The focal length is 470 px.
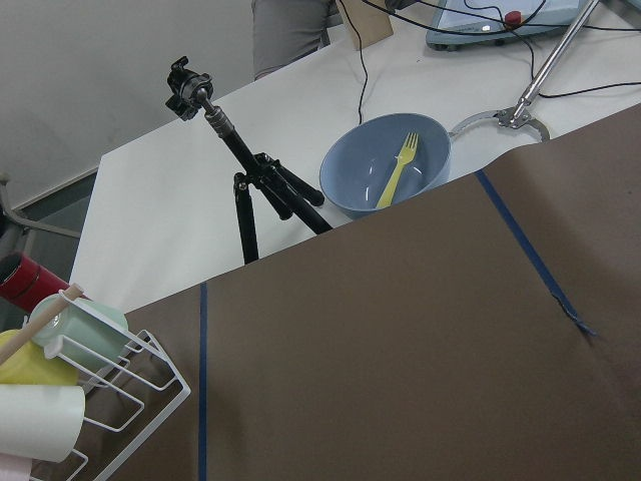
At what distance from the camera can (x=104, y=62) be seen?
218.7 centimetres

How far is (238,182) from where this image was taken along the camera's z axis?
0.622 m

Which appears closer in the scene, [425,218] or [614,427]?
[614,427]

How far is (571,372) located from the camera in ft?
1.341

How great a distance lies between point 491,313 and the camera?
1.537ft

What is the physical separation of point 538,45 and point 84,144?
91.06 inches

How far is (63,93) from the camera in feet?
7.370

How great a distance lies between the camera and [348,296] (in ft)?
1.791

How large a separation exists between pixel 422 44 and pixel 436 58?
70 millimetres

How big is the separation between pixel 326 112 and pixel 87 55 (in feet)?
5.637

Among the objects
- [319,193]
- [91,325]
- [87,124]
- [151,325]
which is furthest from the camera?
[87,124]

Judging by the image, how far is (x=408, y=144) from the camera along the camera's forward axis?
2.384ft

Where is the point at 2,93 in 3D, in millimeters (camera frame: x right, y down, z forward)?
(-1502, -705, 2183)

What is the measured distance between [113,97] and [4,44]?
0.482 m

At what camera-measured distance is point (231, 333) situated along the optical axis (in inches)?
22.81

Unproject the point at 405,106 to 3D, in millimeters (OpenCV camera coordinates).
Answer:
(158, -257, 876)

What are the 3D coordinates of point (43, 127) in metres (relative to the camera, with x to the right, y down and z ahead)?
(-1.399, -0.582, 2.343)

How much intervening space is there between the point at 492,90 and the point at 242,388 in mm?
644

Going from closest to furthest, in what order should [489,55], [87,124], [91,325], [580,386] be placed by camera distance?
[580,386]
[91,325]
[489,55]
[87,124]

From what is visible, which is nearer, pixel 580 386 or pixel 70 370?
pixel 580 386

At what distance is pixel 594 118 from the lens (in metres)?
0.697

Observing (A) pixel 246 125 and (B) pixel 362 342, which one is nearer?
(B) pixel 362 342

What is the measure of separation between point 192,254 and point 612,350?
26.44 inches
